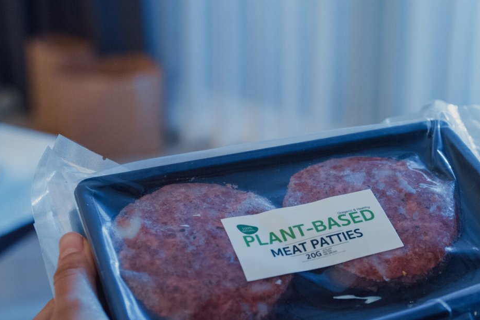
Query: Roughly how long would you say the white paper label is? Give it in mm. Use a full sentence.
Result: At full length, the white paper label measures close to 94 millimeters.
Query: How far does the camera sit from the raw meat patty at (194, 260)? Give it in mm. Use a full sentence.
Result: Seen from the camera, the raw meat patty at (194, 260) lies at a depth of 509 millimeters.
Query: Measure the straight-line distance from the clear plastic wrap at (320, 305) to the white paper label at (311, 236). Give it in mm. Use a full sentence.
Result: Going straight from the clear plastic wrap at (320, 305) to the white paper label at (311, 236) covers 44 millimeters.
